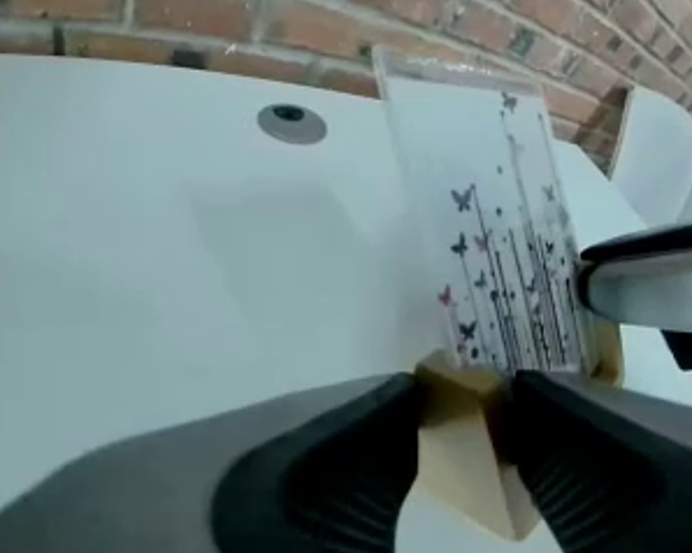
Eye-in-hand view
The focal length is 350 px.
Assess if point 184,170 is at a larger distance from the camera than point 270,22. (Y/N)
N
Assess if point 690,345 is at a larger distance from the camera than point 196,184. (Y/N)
N
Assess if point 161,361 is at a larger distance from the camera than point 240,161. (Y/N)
N
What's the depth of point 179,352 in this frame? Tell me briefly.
The depth is 17.1 centimetres.
